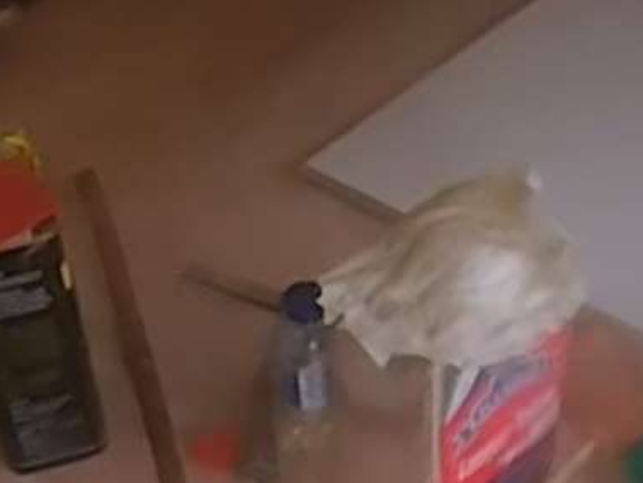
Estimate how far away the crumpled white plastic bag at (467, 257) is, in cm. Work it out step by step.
Edge pixels: (325, 318), (539, 190)
Real size ~ 16.8 cm
Size in pixels = sqrt((539 - 325)**2 + (318 - 190)**2) = 249 px
Focal length ~ 1250 px
Depth = focal length * real size / size in pixels = 1250 * 16.8 / 249 = 84.3 cm
